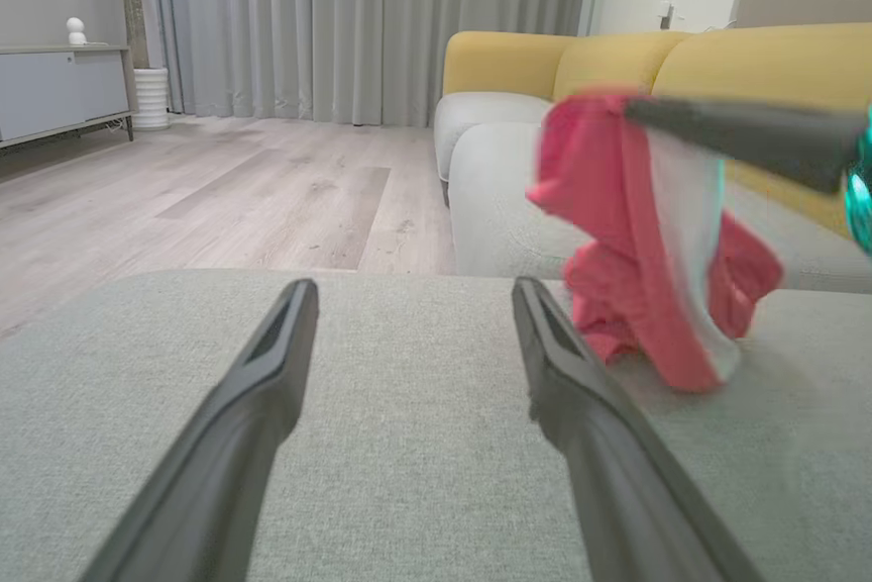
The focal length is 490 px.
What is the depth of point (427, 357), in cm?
32.8
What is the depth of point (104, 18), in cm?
288.6
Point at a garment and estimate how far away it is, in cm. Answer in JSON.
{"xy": [669, 279], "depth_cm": 27.1}
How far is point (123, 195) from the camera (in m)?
1.825
